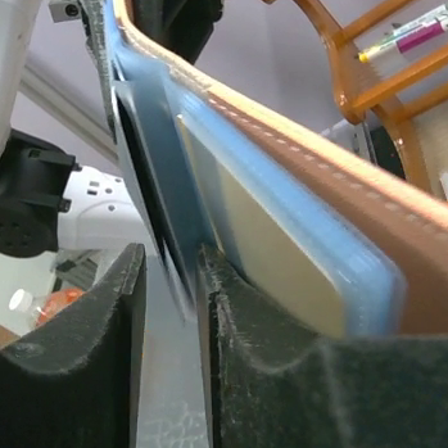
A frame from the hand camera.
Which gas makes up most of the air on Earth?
Nitrogen
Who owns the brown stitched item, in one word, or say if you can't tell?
Unknown
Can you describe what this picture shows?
A robot's dark gripper fingers are close to a brown stitched item with a blue lining and cards, with a white and black robot arm, a bottle and a wooden rack in the background.
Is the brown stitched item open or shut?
Open
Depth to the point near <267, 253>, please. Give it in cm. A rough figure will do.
10
